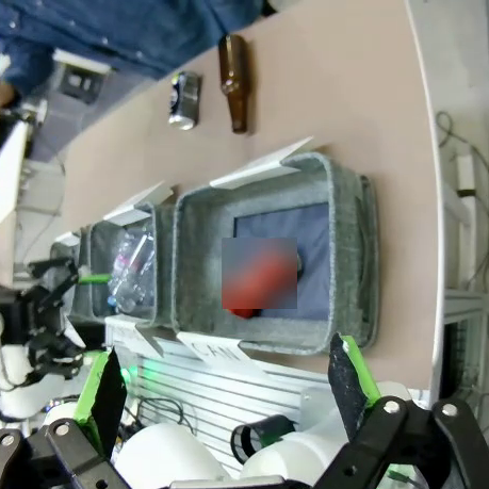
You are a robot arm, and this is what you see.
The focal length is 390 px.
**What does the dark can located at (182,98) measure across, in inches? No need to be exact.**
Around 2 inches.

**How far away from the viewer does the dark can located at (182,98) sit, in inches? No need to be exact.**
Around 28 inches.

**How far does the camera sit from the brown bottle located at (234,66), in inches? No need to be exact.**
Around 24 inches.

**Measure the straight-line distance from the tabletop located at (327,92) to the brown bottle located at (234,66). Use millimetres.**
Around 179 millimetres.

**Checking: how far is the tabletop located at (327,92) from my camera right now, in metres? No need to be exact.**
Around 0.51 metres.

